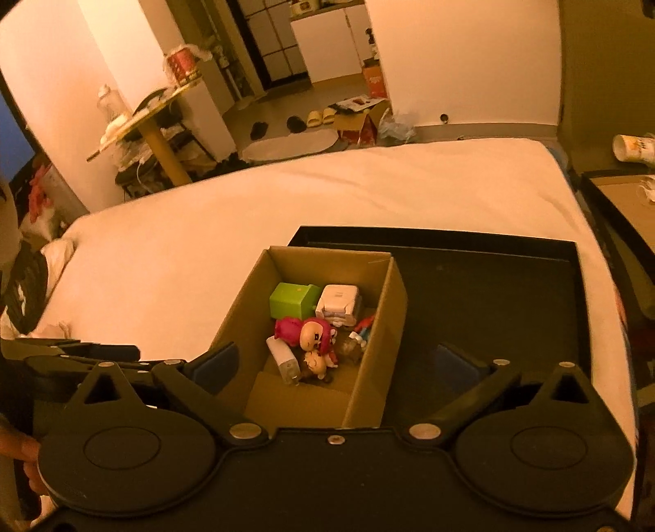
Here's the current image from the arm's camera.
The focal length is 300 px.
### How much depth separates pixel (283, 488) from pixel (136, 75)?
Around 126.9 cm deeper.

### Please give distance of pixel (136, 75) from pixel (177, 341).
Best guess: 185.7 cm.

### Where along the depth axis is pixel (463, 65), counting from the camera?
The depth is 113.2 cm.

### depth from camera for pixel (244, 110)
About 267.7 cm.

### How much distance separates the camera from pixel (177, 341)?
Roughly 44.4 cm from the viewpoint.

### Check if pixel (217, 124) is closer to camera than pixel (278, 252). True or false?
false

